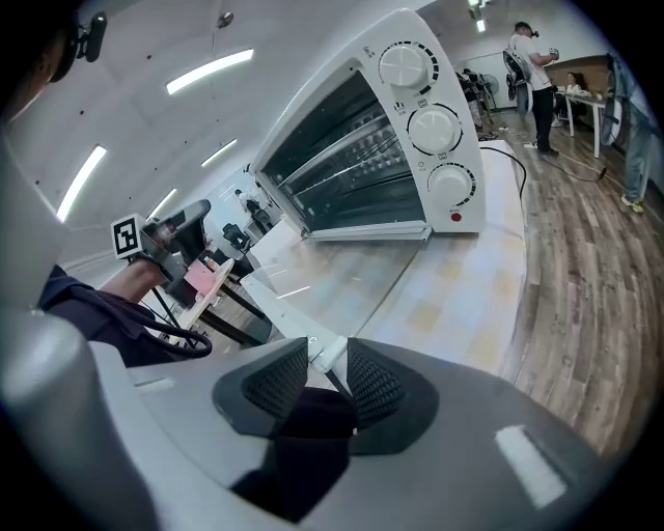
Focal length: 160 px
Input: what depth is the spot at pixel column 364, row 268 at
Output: The depth is 27.0cm.
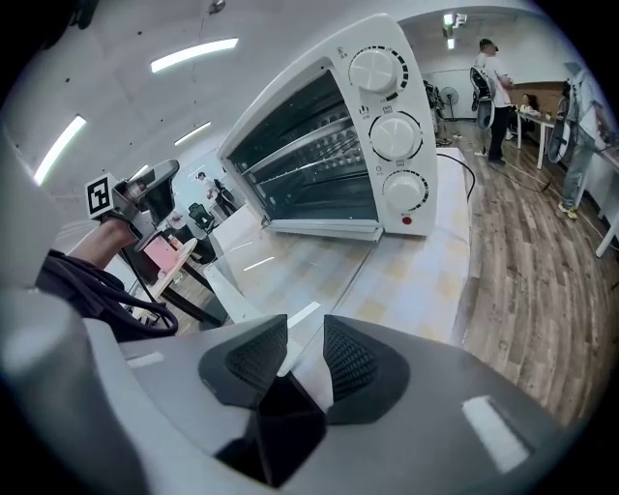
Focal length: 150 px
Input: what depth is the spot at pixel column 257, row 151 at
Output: The depth is 36.1cm.
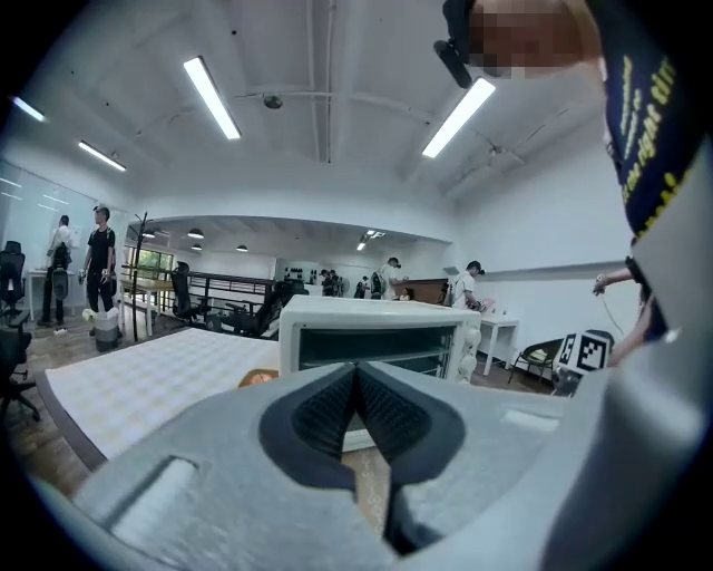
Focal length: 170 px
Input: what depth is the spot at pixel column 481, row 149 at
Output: The depth is 186.1cm.
